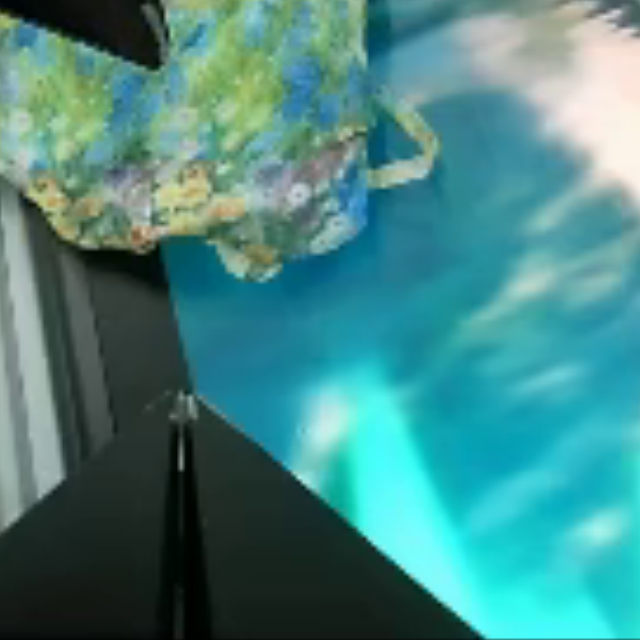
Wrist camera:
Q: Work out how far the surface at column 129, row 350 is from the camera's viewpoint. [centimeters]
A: 51.6 cm
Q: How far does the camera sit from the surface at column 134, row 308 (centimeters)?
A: 52.8 cm
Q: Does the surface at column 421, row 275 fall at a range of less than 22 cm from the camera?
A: no
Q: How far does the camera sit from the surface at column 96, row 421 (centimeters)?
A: 52.5 cm
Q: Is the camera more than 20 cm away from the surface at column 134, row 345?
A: yes
